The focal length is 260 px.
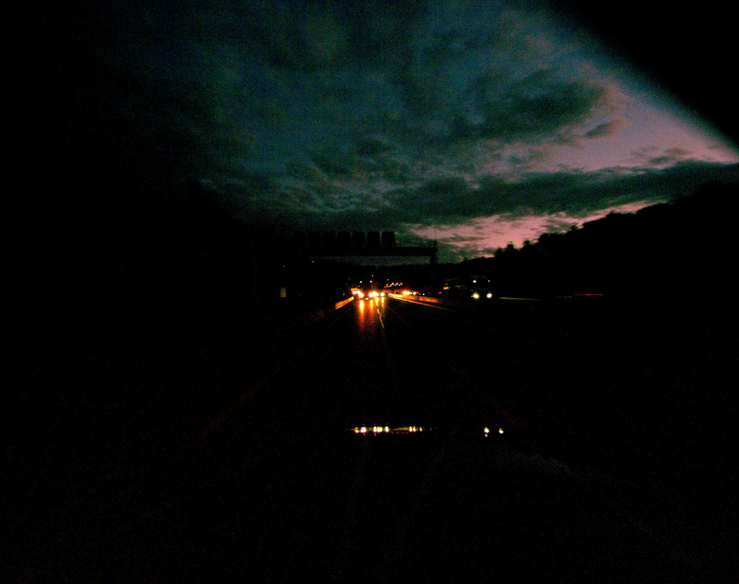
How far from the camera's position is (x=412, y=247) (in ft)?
101

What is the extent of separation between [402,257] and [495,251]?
5671cm

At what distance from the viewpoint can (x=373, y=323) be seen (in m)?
13.1

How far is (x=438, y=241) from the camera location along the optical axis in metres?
30.8

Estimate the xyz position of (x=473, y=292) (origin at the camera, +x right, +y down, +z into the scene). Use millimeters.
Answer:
(15512, -386, 39163)

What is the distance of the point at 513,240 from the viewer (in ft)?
226

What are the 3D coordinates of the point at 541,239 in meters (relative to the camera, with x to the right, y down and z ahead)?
(40.18, -12.92, 60.97)

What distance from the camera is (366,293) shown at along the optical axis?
48285 millimetres

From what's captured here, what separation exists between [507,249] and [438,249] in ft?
160

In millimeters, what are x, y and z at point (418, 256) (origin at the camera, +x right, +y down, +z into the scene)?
(5747, -4595, 31183)

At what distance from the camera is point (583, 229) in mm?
49119

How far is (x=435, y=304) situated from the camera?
21.9 meters

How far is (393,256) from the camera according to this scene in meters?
31.3

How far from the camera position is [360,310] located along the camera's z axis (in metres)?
21.2
